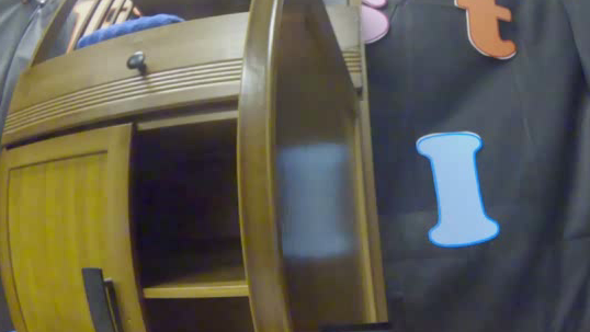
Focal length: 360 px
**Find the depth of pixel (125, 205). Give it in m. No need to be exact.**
~0.39 m

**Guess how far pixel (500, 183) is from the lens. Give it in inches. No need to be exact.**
~29 in

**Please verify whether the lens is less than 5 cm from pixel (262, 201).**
no

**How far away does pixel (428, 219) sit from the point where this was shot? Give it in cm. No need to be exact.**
~74 cm

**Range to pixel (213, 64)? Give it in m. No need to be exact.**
~0.42 m

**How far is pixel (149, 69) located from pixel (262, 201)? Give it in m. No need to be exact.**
~0.40 m

